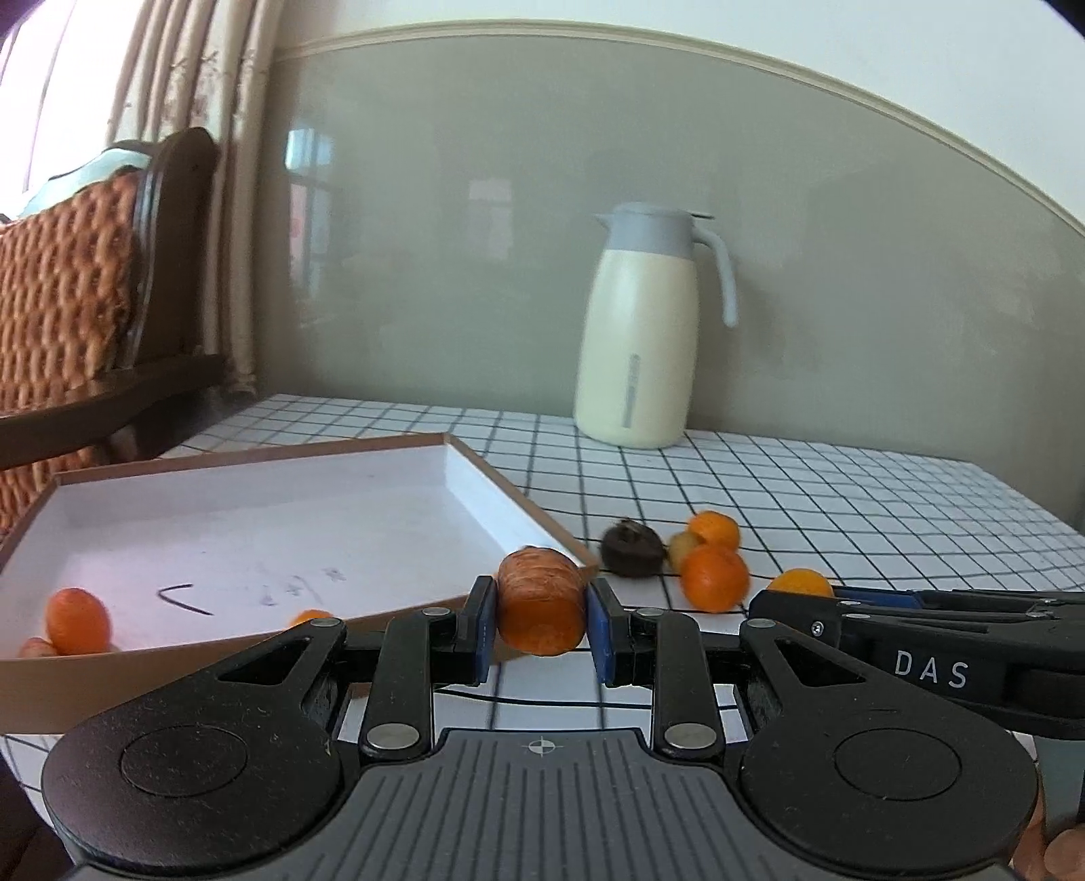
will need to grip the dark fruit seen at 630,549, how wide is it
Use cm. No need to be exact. 4 centimeters
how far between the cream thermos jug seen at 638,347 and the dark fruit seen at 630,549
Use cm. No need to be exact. 28 centimeters
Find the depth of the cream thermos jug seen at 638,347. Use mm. 517 millimeters
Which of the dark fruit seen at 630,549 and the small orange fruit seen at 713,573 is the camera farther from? the dark fruit
